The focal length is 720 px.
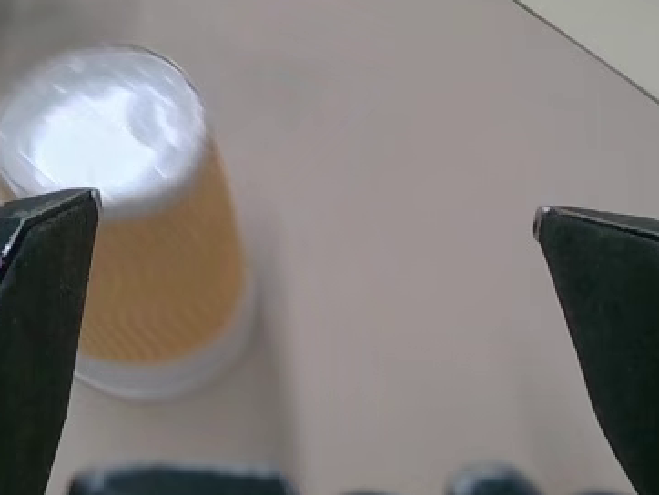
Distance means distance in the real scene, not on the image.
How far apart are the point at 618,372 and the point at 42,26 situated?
0.288m

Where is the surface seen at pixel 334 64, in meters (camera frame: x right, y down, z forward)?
(0.002, -0.078, 0.302)

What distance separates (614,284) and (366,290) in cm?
15.4

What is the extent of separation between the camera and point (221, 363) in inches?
8.74

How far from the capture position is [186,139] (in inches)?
6.69

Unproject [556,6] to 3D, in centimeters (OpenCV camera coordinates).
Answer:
(10.5, -11.2, 33.2)

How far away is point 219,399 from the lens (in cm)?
21.7

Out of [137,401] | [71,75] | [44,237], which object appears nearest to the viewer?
[44,237]

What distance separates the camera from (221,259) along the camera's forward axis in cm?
20.0

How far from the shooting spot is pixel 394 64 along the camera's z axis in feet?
0.998

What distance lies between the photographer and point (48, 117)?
17.2cm

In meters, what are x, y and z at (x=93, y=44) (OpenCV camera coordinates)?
(-0.101, -0.087, 0.297)

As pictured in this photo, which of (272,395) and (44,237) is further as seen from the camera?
(272,395)

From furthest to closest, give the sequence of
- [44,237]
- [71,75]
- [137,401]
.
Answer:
[137,401] > [71,75] > [44,237]

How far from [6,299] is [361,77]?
248 millimetres

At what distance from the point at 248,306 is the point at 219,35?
136 mm

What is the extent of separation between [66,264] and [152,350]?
12.2cm

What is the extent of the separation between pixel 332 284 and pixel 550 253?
0.140 meters

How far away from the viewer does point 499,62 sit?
1.015 ft

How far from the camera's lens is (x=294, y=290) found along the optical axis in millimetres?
239

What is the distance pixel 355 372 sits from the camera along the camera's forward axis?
8.87 inches

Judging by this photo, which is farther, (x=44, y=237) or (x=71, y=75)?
(x=71, y=75)
